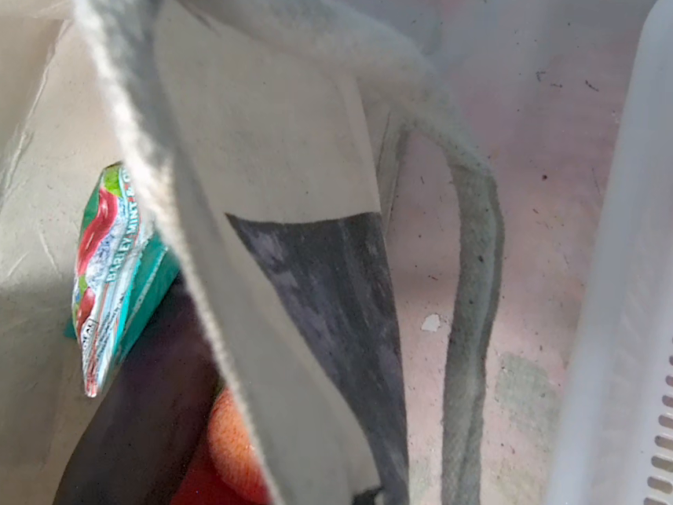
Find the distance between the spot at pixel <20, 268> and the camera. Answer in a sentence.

The spot at pixel <20, 268> lies at roughly 27.5 cm from the camera.

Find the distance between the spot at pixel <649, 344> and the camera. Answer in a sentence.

The spot at pixel <649, 344> lies at roughly 28.0 cm from the camera.

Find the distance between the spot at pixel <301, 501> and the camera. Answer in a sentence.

The spot at pixel <301, 501> lies at roughly 6.4 cm from the camera.

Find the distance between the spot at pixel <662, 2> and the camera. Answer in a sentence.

The spot at pixel <662, 2> lies at roughly 21.4 cm from the camera.

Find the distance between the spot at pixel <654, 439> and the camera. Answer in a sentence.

The spot at pixel <654, 439> lies at roughly 27.4 cm from the camera.

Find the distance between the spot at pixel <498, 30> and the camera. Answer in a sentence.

The spot at pixel <498, 30> lies at roughly 34.6 cm from the camera.

